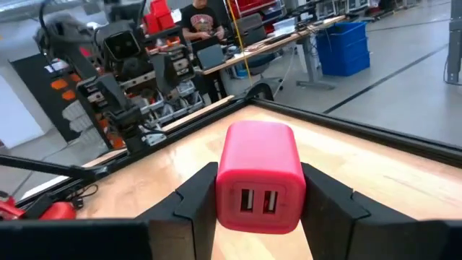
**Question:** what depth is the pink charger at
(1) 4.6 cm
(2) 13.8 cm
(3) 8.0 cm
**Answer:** (3) 8.0 cm

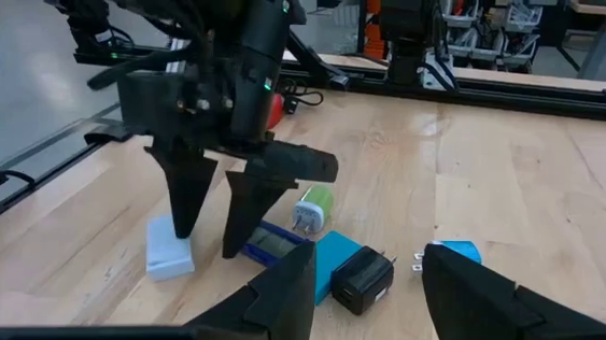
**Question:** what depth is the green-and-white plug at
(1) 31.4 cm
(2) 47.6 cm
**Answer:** (1) 31.4 cm

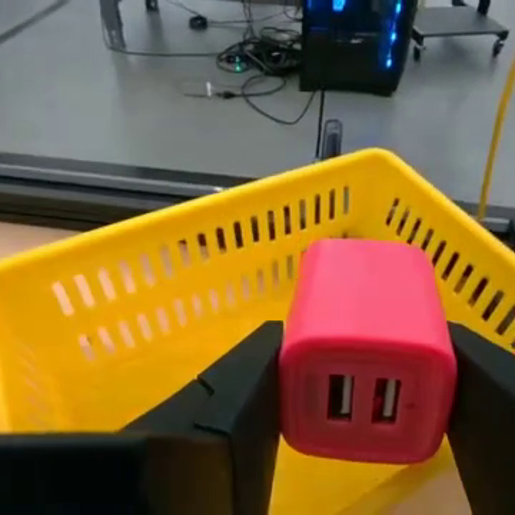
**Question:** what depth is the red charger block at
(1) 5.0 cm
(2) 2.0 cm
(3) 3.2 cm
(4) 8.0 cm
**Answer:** (4) 8.0 cm

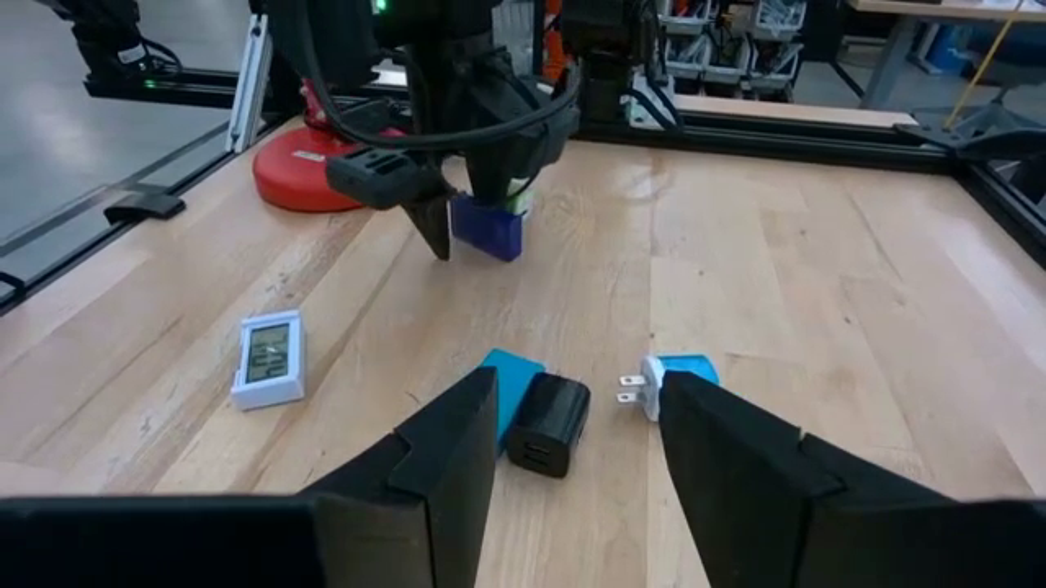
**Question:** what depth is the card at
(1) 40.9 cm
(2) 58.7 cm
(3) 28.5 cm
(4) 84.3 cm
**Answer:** (3) 28.5 cm

